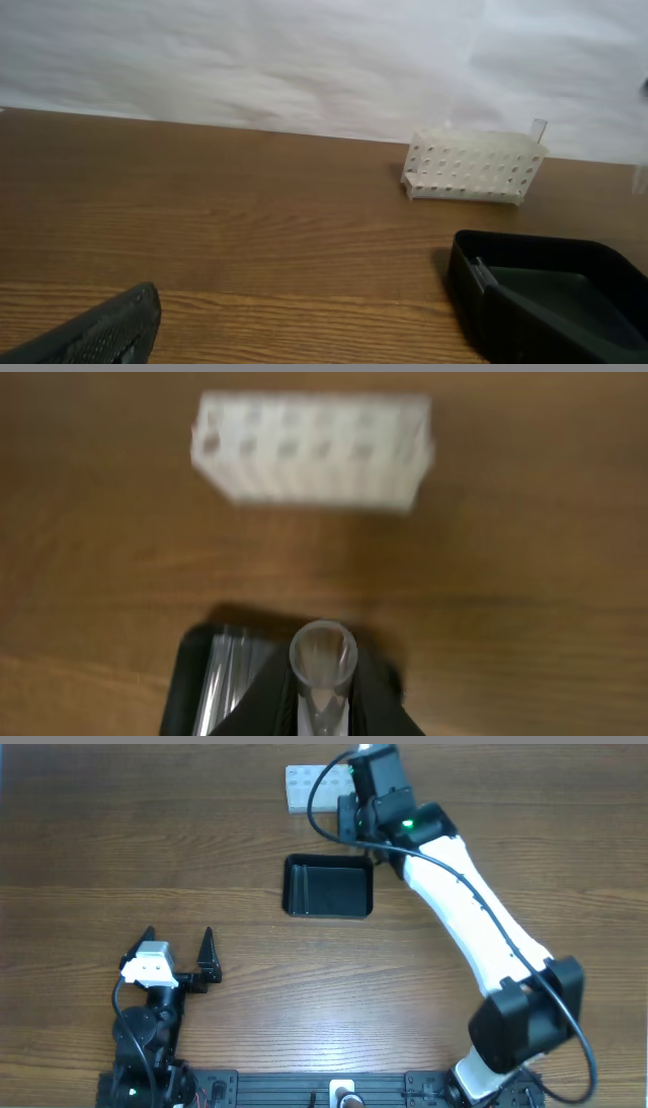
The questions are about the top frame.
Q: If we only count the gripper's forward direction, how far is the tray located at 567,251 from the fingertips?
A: 8.7 in
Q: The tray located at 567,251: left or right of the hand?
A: Right
